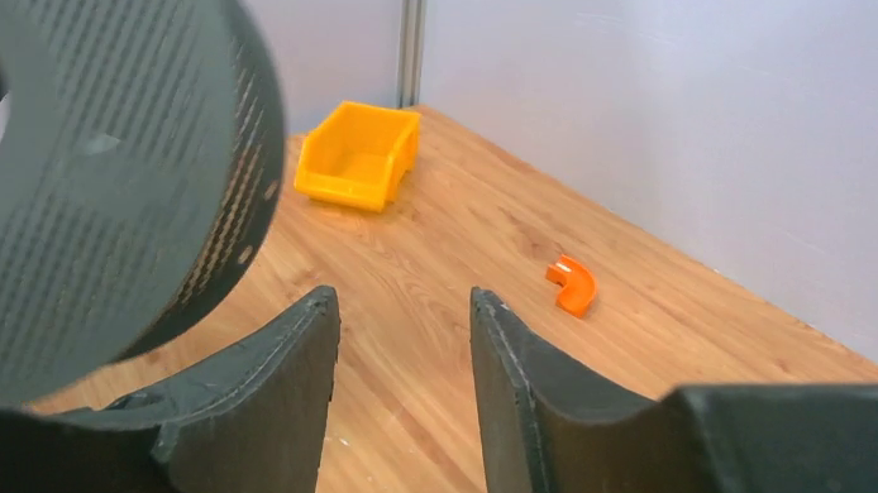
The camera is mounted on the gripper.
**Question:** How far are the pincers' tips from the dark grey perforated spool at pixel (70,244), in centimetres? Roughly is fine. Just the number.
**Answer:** 10

